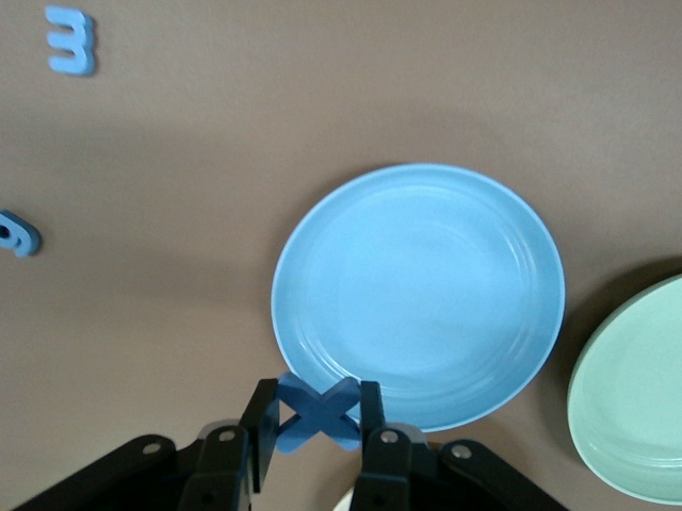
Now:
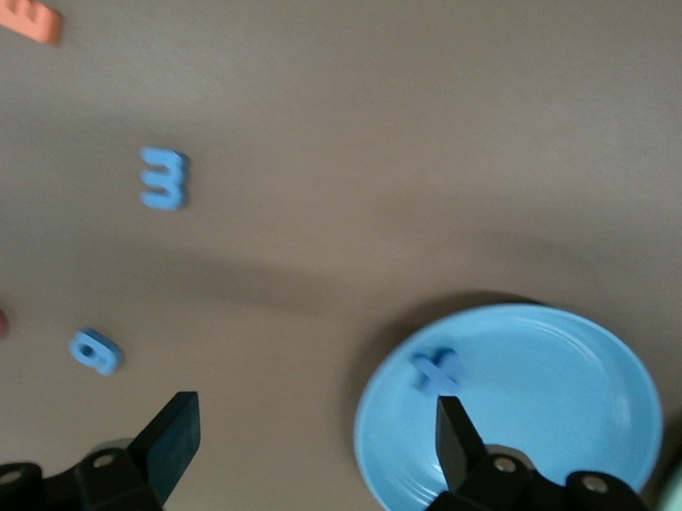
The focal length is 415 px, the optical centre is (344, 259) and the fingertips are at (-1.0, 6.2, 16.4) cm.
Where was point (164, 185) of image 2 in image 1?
[71, 48]
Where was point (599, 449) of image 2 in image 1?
[510, 315]
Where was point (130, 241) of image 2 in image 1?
[42, 111]
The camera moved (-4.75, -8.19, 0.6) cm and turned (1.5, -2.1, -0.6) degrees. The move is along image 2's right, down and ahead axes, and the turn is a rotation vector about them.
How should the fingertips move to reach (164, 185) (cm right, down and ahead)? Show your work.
In image 1: (71, 48)
Lens distortion: small
With the camera's turn undone = (71, 48) rotated by (-1.5, 2.1, 0.6) degrees = (98, 63)
Shift in y = 63 - 185 = -122 px
Pixels from centre = 63 - 259 = -196 px
Depth = (focal length · move down - pixels from centre · move ahead) / shift = (415 · (-8.19) - (-196) · 0.6) / (-122) = (-3398.85 - (-117.6)) / (-122) = -3281.25 / (-122) = 26.9 cm
Right of the camera ≈ -11.8 cm
Down from the camera ≈ -4.9 cm
Offset = (right, down, depth) - fingertips = (-11.8, -4.9, 26.9) - (-1.0, 6.2, 16.4) = (-10.8, -11.1, 10.5) cm
Is that point where the fingertips would close? no
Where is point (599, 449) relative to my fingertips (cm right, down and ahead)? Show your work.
In image 1: (510, 315)
Lens distortion: small
With the camera's turn undone = (510, 315) rotated by (-1.5, 2.1, 0.6) degrees = (528, 329)
Shift in y = 329 - 449 = -120 px
Pixels from centre = 329 - 259 = 70 px
Depth = (focal length · move down - pixels from centre · move ahead) / shift = (415 · (-8.19) - 70 · 0.6) / (-120) = (-3398.85 - 42) / (-120) = -3440.85 / (-120) = 28.7 cm
Right of the camera ≈ 17.9 cm
Down from the camera ≈ 13.3 cm
Offset = (right, down, depth) - fingertips = (17.9, 13.3, 28.7) - (-1.0, 6.2, 16.4) = (18.9, 7.1, 12.3) cm
Is that point where the fingertips would close? no
